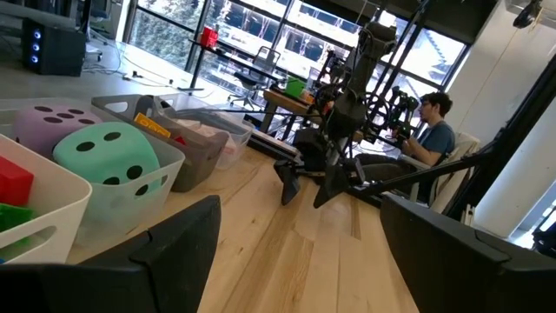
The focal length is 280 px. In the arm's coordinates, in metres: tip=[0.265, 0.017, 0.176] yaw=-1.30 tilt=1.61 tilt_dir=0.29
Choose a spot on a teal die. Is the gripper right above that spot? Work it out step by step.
Teal die: at (105, 152)
Spot straight below the gripper: below the image
Offset right in the image ≈ -0.161 m
Offset up in the image ≈ 0.171 m
Image right, in the arm's axes = (cos(yaw), sin(yaw)) = (cos(-1.30), sin(-1.30)) = (0.267, -0.964)
Image up, in the arm's axes = (-sin(yaw), cos(yaw)) = (0.964, 0.267)
Move = offset right × image right + offset up × image up = -0.161 × (0.267, -0.964) + 0.171 × (0.964, 0.267) = (0.122, 0.201) m
Goal = tip + move = (0.265, 0.017) + (0.122, 0.201) = (0.387, 0.218) m
Length of the move = √(0.122² + 0.201²) = 0.235 m
Lined up (within 0.02 m)? 0.235 ≥ 0.02, so no
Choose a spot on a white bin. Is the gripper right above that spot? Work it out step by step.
White bin: at (61, 190)
Spot straight below the gripper: below the image
Offset right in the image ≈ -0.170 m
Offset up in the image ≈ 0.130 m
Image right, in the arm's axes = (cos(yaw), sin(yaw)) = (cos(-1.30), sin(-1.30)) = (0.267, -0.964)
Image up, in the arm's axes = (-sin(yaw), cos(yaw)) = (0.964, 0.267)
Move = offset right × image right + offset up × image up = -0.170 × (0.267, -0.964) + 0.130 × (0.964, 0.267) = (0.080, 0.199) m
Goal = tip + move = (0.265, 0.017) + (0.080, 0.199) = (0.345, 0.216) m
Length of the move = √(0.080² + 0.199²) = 0.214 m
Lined up (within 0.02 m)? 0.214 ≥ 0.02, so no
